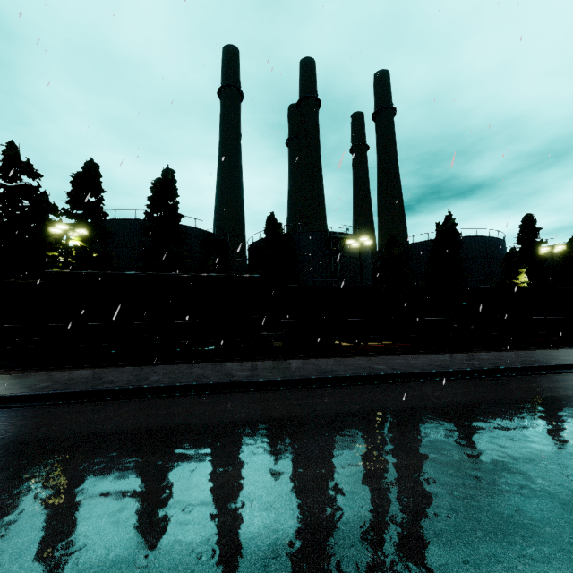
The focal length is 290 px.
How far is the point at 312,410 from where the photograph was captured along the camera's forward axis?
23.4ft

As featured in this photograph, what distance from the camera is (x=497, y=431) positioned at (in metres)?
5.60

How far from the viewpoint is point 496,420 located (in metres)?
6.21

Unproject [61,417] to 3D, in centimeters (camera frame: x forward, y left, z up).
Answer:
(697, 548, -319)

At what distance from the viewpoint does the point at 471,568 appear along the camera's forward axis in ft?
8.16

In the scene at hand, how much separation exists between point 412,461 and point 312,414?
280 cm

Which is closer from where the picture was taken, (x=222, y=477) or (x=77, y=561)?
(x=77, y=561)

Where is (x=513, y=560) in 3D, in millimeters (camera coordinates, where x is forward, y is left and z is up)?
(2564, -2032, -2448)

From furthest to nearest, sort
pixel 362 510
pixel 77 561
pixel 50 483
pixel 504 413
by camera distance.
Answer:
pixel 504 413, pixel 50 483, pixel 362 510, pixel 77 561

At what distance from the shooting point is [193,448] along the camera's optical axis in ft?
16.4

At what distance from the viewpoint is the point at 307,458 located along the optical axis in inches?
180

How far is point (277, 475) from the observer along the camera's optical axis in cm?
407

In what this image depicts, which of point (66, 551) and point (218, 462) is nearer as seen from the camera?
point (66, 551)

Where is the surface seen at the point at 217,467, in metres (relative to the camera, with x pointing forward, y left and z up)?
(4.32, 1.05, -2.74)

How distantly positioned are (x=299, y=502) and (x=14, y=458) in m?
4.87

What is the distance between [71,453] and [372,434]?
17.6 feet

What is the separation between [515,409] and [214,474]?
7173mm

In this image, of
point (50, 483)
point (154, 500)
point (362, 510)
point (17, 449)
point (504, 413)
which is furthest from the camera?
point (504, 413)

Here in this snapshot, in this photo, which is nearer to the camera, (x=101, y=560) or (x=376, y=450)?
(x=101, y=560)

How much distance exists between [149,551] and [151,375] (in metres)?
9.35

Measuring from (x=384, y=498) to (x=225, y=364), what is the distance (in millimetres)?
11267

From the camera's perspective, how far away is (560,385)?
31.1 feet

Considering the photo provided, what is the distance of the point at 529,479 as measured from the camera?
152 inches
